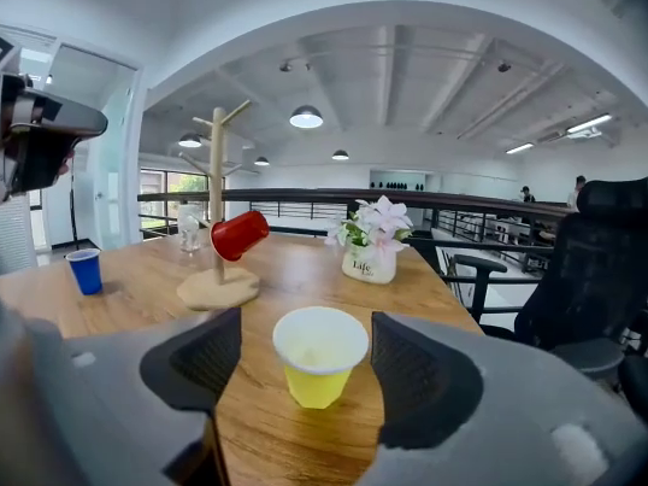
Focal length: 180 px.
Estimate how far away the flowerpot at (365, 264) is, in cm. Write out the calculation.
Real size ≈ 11.5 cm
Endpoints: (344, 261), (395, 269)
Size in the image = √((395 - 344)² + (269 - 261)²) = 52 px
Depth = focal length · real size / size in the image = 180 · 11.5 / 52 = 39.8 cm
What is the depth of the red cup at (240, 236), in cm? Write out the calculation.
Real size ≈ 5.4 cm
Endpoints: (234, 218), (246, 251)
Size in the image = √((246 - 234)² + (251 - 218)²) = 35 px
Depth = focal length · real size / size in the image = 180 · 5.4 / 35 = 27.8 cm
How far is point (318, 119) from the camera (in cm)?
250.1
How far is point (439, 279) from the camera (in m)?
0.375
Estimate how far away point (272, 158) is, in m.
7.111
